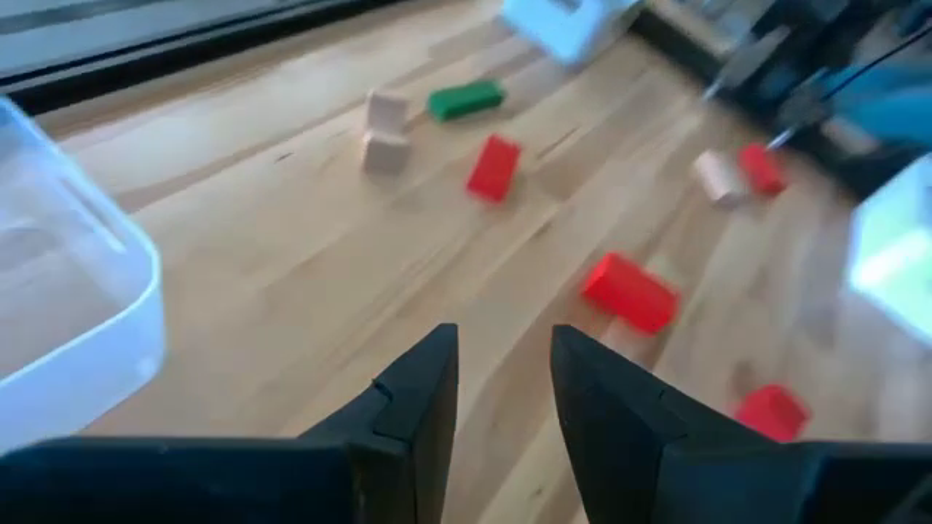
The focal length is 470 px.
Is the 2 centimetres opening of the gripper too small for the small plain tan wooden block located at 386,152?

yes

If the fingers spread to 8 centimetres, is the red cube located at 622,288 narrow enough for them?

yes

For the red cube located at 622,288 to end up horizontally centred in the image, which way sideways does it need to move?

left

To get to the green bar block located at 455,102 in this view, which way must the red cube located at 622,288 slide, left or right?

left

Measured against the red cube located at 622,288, does the small plain tan wooden block located at 386,152 sit left or right in the frame?

left

If the robot picked up the green bar block located at 455,102, which way would it have to carry it in the image to reach the red cube located at 622,288, down or up?

down

can you tell me if the red cube located at 622,288 is down or up from the small plain tan wooden block located at 386,152 in the picture?

down

